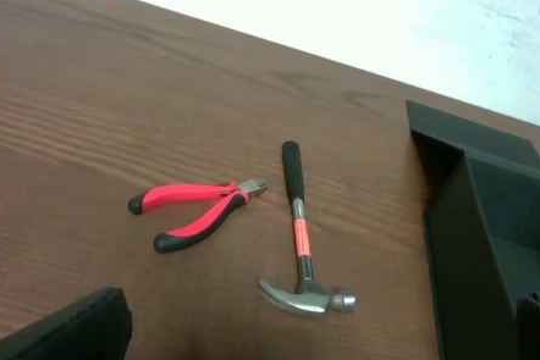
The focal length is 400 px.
Q: If you average the pixel positions of the pliers at x=232, y=193 and the hammer at x=314, y=299, is the result to the left or right of the pliers at x=232, y=193?
A: right
Q: Turned a quarter turn clockwise, would the pliers at x=232, y=193 sit above the hammer at x=314, y=299 in the picture?
A: yes
Q: Turn the image upside down: which of the hammer at x=314, y=299 or the pliers at x=232, y=193 would now appear lower?
A: the pliers
